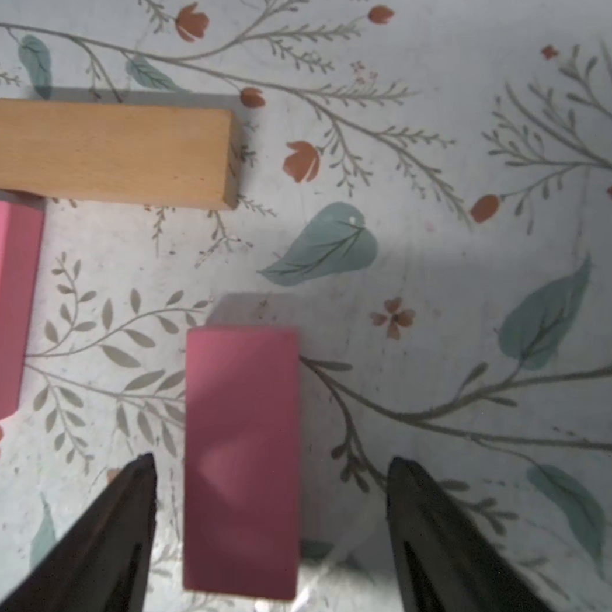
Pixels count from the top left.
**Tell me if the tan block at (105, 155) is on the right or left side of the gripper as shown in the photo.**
left

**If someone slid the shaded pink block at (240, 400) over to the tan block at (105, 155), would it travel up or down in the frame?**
up

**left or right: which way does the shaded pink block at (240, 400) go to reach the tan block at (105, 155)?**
left

